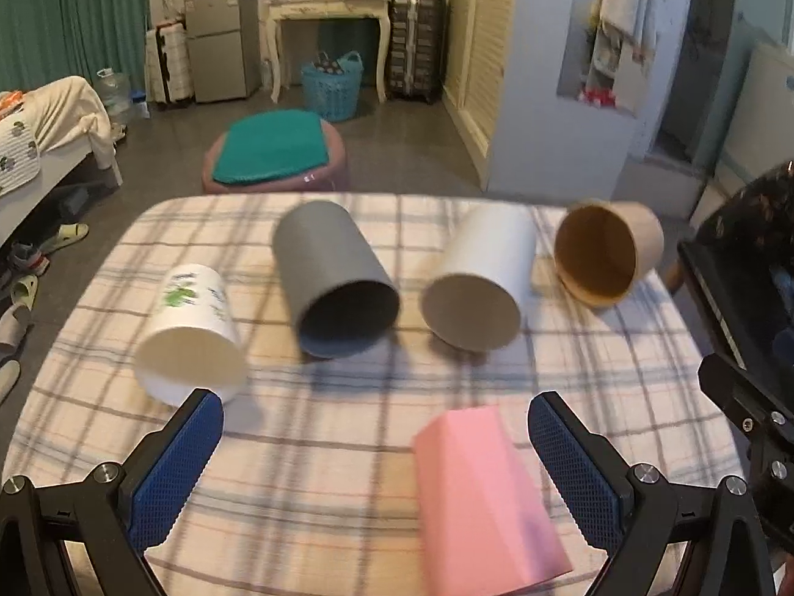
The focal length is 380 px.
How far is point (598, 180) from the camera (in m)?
1.340
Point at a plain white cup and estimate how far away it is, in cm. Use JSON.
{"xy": [474, 300], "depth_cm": 23.0}
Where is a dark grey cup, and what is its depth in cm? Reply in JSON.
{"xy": [342, 300], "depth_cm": 27.5}
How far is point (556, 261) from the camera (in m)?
0.314
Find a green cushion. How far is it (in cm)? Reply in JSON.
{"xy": [270, 145], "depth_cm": 60.2}
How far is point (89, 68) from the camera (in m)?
2.224
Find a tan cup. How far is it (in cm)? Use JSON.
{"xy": [606, 245], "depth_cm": 33.1}
